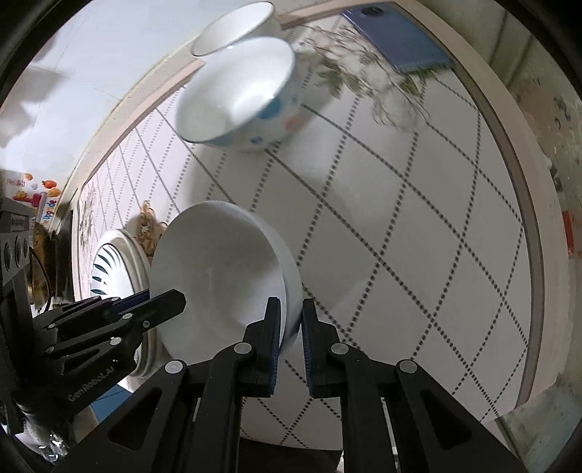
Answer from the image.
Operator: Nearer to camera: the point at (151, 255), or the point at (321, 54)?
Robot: the point at (321, 54)
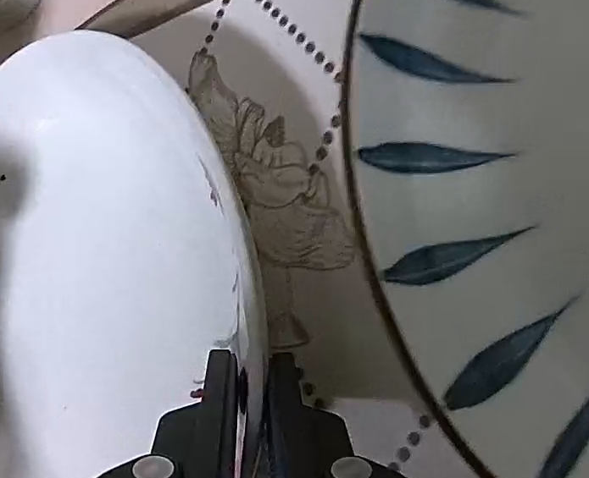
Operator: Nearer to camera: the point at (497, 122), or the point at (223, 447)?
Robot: the point at (223, 447)
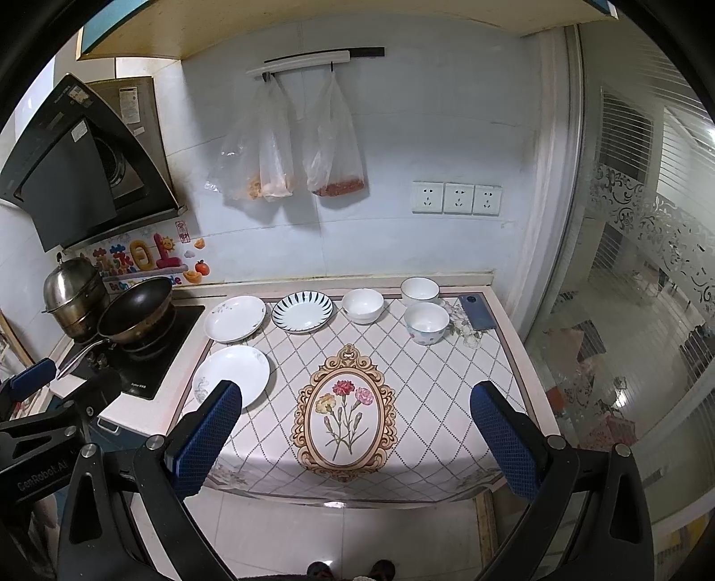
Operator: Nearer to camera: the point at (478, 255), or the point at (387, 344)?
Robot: the point at (387, 344)
